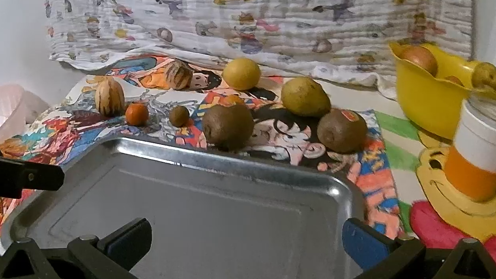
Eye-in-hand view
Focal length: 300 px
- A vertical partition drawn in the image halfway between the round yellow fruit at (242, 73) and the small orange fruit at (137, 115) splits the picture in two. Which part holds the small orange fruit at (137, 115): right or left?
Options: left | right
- left
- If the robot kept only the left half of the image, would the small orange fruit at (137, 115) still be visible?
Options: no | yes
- yes
